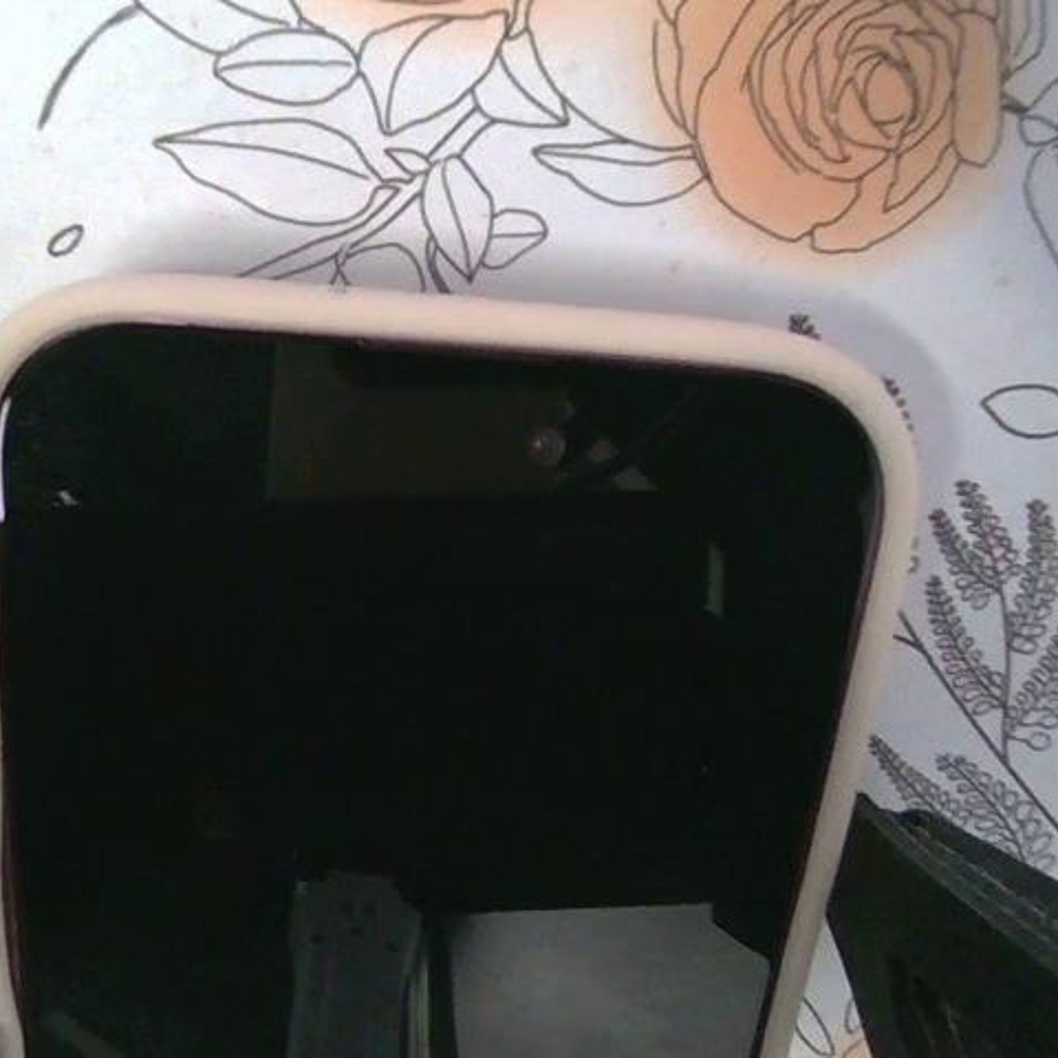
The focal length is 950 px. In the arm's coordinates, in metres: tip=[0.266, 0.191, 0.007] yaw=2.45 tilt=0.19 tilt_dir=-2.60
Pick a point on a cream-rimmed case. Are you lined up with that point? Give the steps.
Cream-rimmed case: pixel (153, 298)
Going straight down, the gripper lands at: (439, 874)
Error right in the picture ≈ -0.022 m
Error up in the picture ≈ 0.057 m
Picture right, in the arm's axes = (cos(yaw), sin(yaw)) = (cos(2.45), sin(2.45)) = (-0.770, 0.638)
Picture up, in the arm's axes = (-sin(yaw), cos(yaw)) = (-0.638, -0.770)
Move = error right × picture right + error up × picture up = -0.022 × (-0.770, 0.638) + 0.057 × (-0.638, -0.770) = (-0.019, -0.058) m
Goal = tip + move = (0.266, 0.191) + (-0.019, -0.058) = (0.247, 0.133) m
Distance to move = √((-0.019)² + (-0.058)²) = 0.061 m
Lined up (within 0.02 m)? 0.061 ≥ 0.02, so no
